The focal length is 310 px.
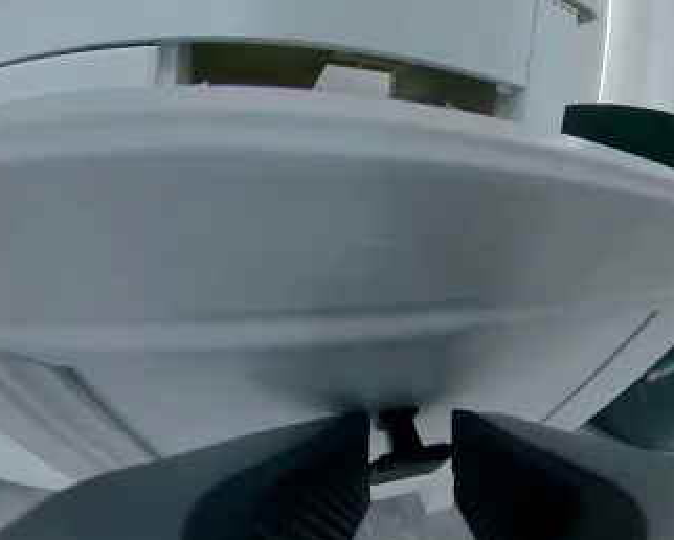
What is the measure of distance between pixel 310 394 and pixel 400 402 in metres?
0.030

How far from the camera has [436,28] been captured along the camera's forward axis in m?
0.198

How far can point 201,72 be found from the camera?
9.25 inches

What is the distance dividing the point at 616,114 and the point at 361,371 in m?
0.447

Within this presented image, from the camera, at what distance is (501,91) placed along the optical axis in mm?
236

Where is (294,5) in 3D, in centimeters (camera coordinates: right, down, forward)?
(-3.9, -18.3, 18.6)

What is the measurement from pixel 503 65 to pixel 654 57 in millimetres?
1121

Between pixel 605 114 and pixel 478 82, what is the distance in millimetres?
219

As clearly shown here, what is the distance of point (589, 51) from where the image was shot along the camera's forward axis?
0.734m

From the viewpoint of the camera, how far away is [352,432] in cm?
8.9

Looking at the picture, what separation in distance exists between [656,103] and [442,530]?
4.602 feet

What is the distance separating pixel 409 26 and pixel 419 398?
0.248m

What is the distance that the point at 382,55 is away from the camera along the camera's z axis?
0.209m

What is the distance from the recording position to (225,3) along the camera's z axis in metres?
0.181

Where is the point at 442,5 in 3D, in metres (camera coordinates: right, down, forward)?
(0.071, -0.205, 0.190)

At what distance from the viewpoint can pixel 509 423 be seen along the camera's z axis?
7.4cm

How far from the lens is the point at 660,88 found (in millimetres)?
641

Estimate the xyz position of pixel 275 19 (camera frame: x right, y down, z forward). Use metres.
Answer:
(-0.051, -0.172, 0.190)
